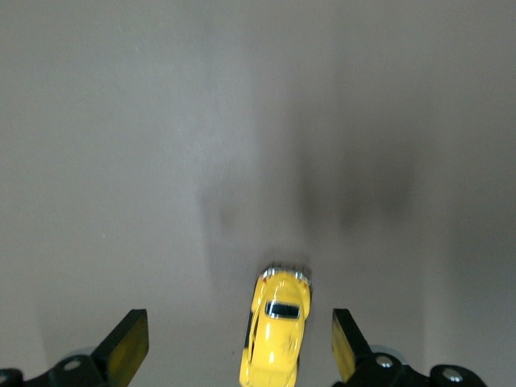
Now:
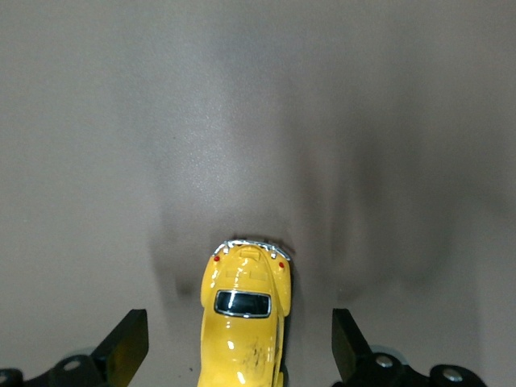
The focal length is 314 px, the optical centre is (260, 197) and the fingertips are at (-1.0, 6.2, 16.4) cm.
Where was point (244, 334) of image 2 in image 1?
[281, 330]
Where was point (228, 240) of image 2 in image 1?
[270, 268]
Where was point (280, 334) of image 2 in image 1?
[302, 331]
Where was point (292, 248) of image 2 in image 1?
[310, 273]
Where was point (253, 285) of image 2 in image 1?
[288, 298]
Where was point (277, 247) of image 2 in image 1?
[301, 272]
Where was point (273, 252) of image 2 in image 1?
[300, 278]
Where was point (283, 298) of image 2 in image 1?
[305, 307]
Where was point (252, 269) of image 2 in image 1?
[287, 288]
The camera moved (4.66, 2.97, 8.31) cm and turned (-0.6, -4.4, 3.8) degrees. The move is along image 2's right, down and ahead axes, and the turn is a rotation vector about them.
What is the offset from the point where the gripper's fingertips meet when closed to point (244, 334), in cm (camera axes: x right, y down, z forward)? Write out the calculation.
Same point in image 1: (281, 330)
Lens distortion: small
With the camera's turn undone = (281, 330) rotated by (0.6, 4.4, -3.8) degrees = (314, 325)
Shift in x = 314 − 244 = 70 px
Pixels from centre = 314 − 260 = 54 px
Depth = (focal length × move right − pixels from centre × move ahead) ÷ shift = (314 × 4.66 − 54 × 8.31) ÷ 70 = (1463.24 − 448.74) ÷ 70 = 1014.5 ÷ 70 = 14.5 cm
Right of the camera = (x − centre x) × depth ÷ focal length = (244 − 260) × 14.5 ÷ 314 = -0.7 cm
Down from the camera = (y − centre y) × depth ÷ focal length = (334 − 197) × 14.5 ÷ 314 = 6.3 cm
Offset = (right, down, depth) − fingertips = (-0.7, 6.3, 14.5) − (-1.0, 6.2, 16.4) = (0.3, 0.1, -1.9) cm
Between the fingers? yes
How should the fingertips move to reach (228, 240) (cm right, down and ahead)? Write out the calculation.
Same point in image 1: (270, 268)
Lens distortion: small
With the camera's turn undone = (270, 268) rotated by (0.6, 4.4, -3.8) degrees = (299, 263)
Shift in x = 299 − 228 = 71 px
Pixels from centre = 299 − 260 = 39 px
Depth = (focal length × move right − pixels from centre × move ahead) ÷ shift = (314 × 4.66 − 39 × 8.31) ÷ 71 = (1463.24 − 324.09) ÷ 71 = 1139.15 ÷ 71 = 16.0 cm
Right of the camera = (x − centre x) × depth ÷ focal length = (228 − 260) × 16.0 ÷ 314 = -1.6 cm
Down from the camera = (y − centre y) × depth ÷ focal length = (240 − 197) × 16.0 ÷ 314 = 2.2 cm
Offset = (right, down, depth) − fingertips = (-1.6, 2.2, 16.0) − (-1.0, 6.2, 16.4) = (-0.6, -4.0, -0.4) cm
Between the fingers? no
